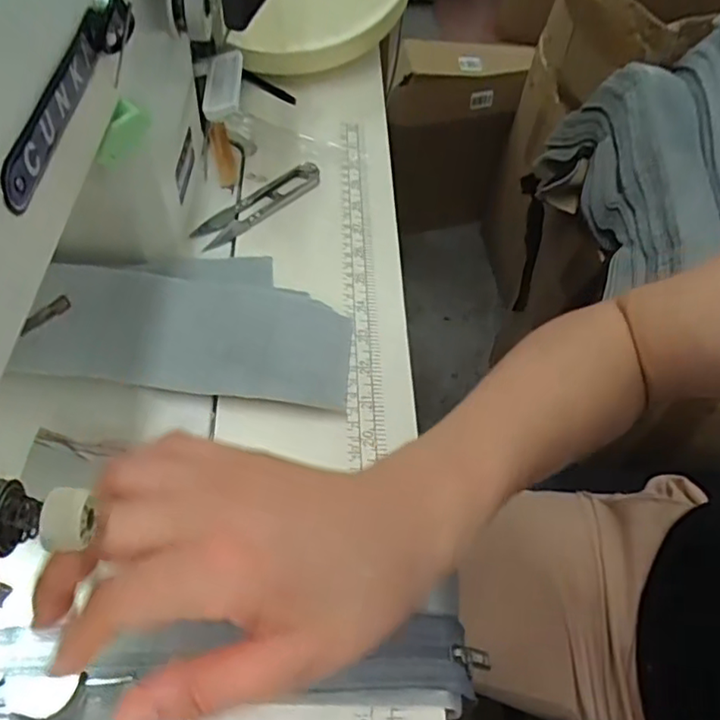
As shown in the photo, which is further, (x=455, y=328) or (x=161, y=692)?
(x=455, y=328)

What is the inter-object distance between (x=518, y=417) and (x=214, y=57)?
1.148 ft

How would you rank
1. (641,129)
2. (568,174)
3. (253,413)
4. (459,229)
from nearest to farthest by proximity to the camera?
(253,413), (641,129), (568,174), (459,229)

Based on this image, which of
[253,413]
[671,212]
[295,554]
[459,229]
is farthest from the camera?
[459,229]

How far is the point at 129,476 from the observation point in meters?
0.233

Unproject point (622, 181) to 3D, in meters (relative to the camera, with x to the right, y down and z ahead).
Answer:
(0.318, -0.216, 0.727)

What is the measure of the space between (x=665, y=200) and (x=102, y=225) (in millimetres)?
575

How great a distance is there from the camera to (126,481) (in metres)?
0.231

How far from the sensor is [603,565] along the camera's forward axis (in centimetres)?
46.4

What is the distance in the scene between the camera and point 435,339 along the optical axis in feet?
3.952

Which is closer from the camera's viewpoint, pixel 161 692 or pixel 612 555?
pixel 161 692

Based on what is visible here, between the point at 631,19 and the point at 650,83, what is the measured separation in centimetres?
14.8

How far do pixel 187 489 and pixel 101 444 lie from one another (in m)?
0.131

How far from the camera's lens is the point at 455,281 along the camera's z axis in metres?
1.243

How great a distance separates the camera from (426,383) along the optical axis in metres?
1.180

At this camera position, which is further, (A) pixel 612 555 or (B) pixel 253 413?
(A) pixel 612 555

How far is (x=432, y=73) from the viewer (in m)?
1.057

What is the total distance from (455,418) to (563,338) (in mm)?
97

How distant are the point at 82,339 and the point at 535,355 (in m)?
0.263

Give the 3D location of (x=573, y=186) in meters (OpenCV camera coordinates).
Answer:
(0.286, -0.233, 0.805)

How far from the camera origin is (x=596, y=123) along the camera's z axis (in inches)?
30.49

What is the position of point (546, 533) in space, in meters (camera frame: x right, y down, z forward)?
(0.150, 0.140, 0.484)

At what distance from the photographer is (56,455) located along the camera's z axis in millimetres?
326
